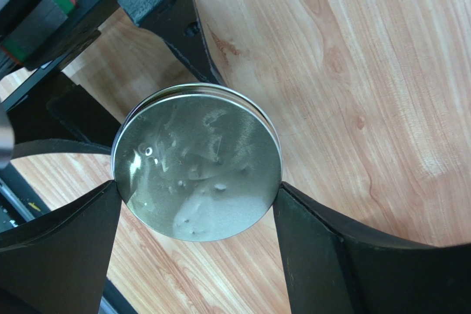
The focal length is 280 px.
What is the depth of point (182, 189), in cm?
13.9
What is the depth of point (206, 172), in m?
0.13
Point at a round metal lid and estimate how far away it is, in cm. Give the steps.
Pixel: (197, 155)
Opposite edges: (112, 162), (281, 162)
Span in the image = 281 − 112 = 169 px
Physical span ≈ 8.0 cm
Distance from the camera = focal length × physical span ÷ span in the image = 280 × 8.0 ÷ 169 = 13.3 cm
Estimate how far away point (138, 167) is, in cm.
13.6
